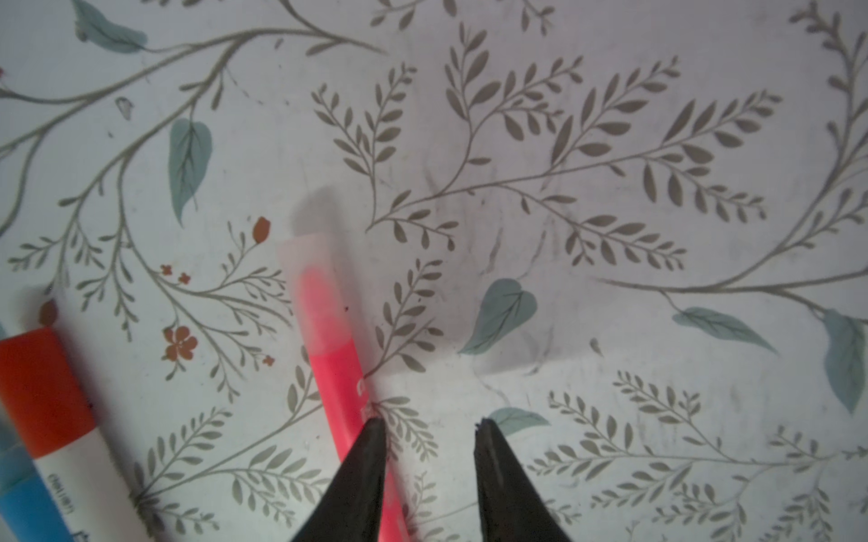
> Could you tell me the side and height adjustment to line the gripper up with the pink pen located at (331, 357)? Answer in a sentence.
Pointing the fingers straight at the pink pen located at (331, 357) calls for a shift of 3.4 centimetres left and 1.2 centimetres up.
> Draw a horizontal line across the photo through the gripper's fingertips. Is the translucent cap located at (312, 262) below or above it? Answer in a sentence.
The translucent cap located at (312, 262) appears above the gripper's fingertips in the photo.
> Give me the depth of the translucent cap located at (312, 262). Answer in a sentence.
From the lens, the translucent cap located at (312, 262) is about 10.7 centimetres away.
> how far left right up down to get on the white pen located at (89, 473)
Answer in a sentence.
Depth aside, aligning with the white pen located at (89, 473) needs a move of 11.4 centimetres left and 1.8 centimetres down.
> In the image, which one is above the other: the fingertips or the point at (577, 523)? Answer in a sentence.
The fingertips appear above the point at (577, 523) in the image.
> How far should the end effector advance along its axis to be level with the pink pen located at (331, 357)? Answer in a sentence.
Only counting the approach direction, the pink pen located at (331, 357) is forward of the fingertip plane by 2.0 centimetres.
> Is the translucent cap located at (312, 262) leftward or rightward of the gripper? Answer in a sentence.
In the photo, the translucent cap located at (312, 262) is found to the left of the gripper.
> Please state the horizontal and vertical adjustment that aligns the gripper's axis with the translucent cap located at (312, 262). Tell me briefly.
It's 4.0 centimetres left and 4.0 centimetres up.
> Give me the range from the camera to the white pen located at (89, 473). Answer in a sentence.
From the viewpoint of this photo, the white pen located at (89, 473) is 10.2 centimetres away.
